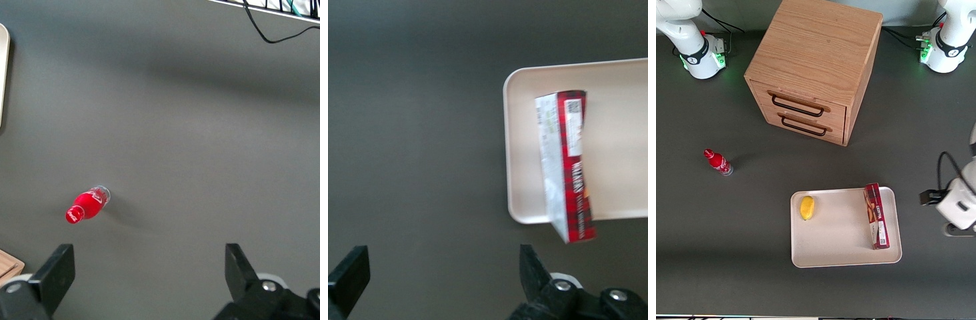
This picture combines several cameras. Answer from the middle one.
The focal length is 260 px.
How far is it, along the gripper's heading, from the fingertips to the tray at <510, 167>, in cm?
Answer: The tray at <510, 167>: 28.7 cm.
Compute the left/right, up/down and forward/back components of the move to the box at <573, 179>, in the hand frame. Give it in cm.
Answer: Go 16.1 cm right, 0.2 cm up and 17.8 cm forward.
Is the tray at <510, 167> to the gripper's left or to its right?
Answer: Right!
